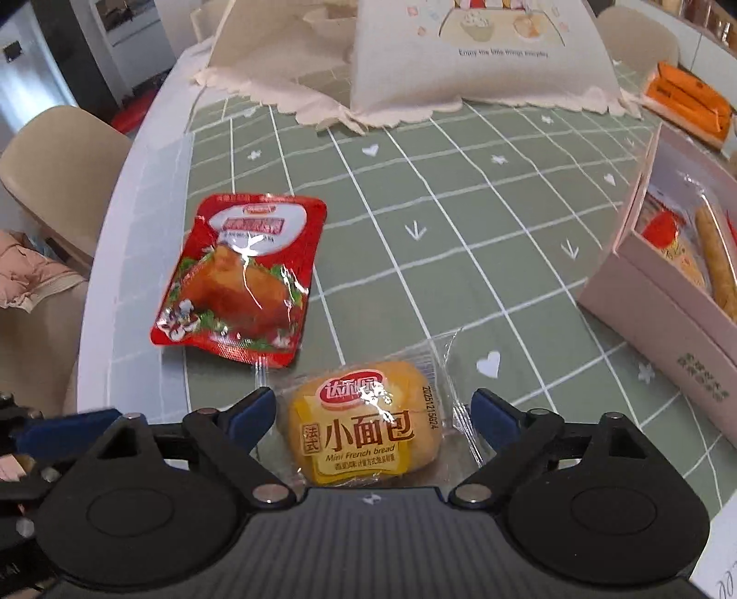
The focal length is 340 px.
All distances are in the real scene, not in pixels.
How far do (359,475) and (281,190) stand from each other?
22.0cm

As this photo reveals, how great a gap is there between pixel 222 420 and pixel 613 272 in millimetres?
191

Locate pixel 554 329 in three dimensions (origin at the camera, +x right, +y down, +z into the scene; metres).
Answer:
(0.107, 0.011, 0.182)

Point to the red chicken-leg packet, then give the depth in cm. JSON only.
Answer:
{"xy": [239, 276], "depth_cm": 19.3}

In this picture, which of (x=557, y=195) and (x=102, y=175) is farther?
(x=102, y=175)

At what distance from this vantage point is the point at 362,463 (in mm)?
117

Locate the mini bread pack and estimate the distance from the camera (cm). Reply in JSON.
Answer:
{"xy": [366, 431], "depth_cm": 12.0}

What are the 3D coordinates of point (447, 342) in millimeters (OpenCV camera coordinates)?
(41, 17, 185)

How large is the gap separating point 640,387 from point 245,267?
25.2 cm

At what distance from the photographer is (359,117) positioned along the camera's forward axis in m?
0.290

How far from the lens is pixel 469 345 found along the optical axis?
0.600 ft

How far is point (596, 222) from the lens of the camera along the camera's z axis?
0.714 ft

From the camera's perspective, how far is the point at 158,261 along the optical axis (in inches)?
9.24

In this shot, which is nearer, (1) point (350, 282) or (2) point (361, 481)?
(2) point (361, 481)

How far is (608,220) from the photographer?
0.218 meters

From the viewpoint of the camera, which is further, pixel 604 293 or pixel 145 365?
pixel 145 365

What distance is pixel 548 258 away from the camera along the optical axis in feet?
0.675

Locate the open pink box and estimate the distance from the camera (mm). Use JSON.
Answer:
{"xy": [663, 318], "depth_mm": 138}

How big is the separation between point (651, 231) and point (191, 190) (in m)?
0.364

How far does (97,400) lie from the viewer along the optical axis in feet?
0.597
